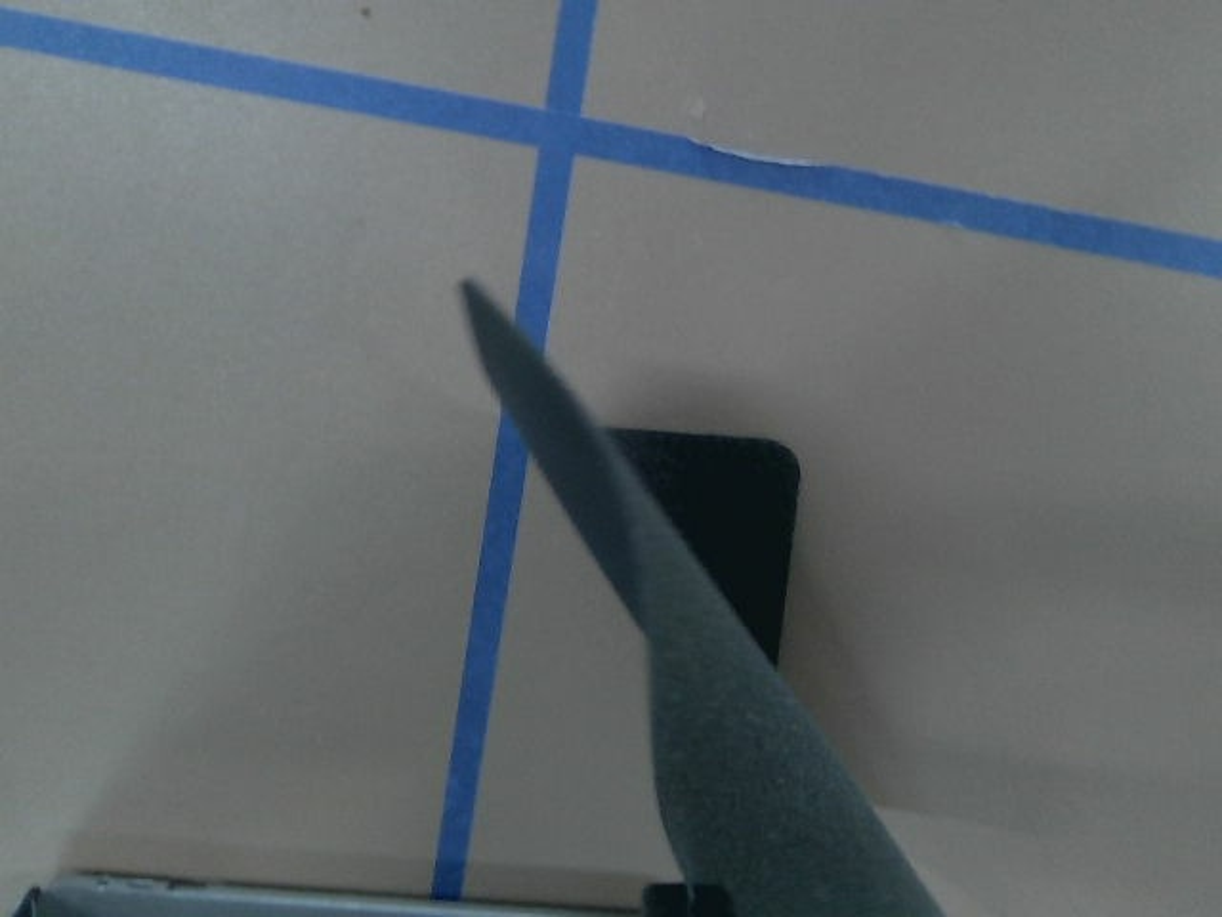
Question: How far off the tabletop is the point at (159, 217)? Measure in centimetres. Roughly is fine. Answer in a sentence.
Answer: Its height is 0cm.

